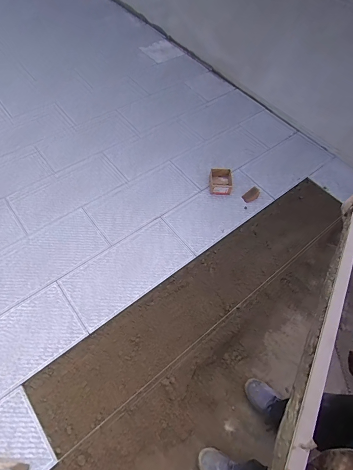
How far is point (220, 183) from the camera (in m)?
1.621
